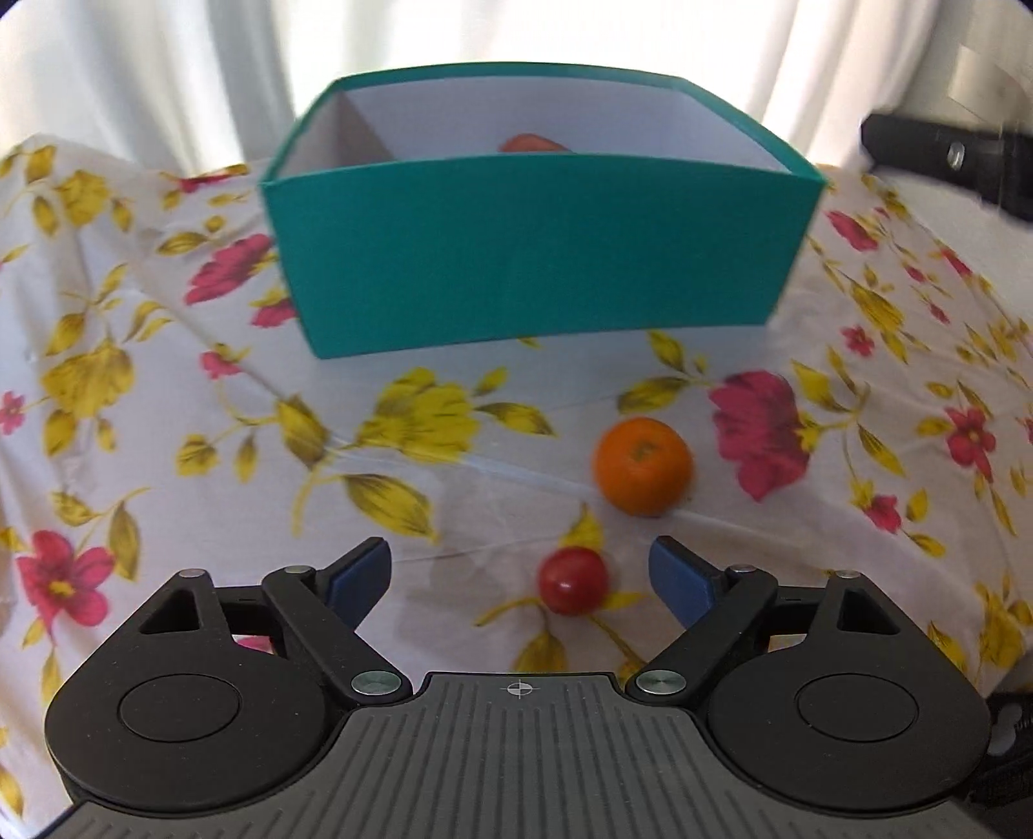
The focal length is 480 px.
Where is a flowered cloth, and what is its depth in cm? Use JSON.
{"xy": [194, 401], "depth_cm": 22.2}
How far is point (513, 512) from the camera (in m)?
0.201
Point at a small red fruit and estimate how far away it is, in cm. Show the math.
Position in the image: (573, 579)
Opposite edges: (536, 581), (610, 581)
Span in pixels = 610 - 536 = 74 px
True span ~ 2.7 cm
Distance from the camera = focal length * true span / span in pixels = 480 * 2.7 / 74 = 17.5 cm
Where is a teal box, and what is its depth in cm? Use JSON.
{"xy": [530, 272], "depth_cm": 22.4}
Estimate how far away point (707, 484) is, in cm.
21.1
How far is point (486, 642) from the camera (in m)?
0.169
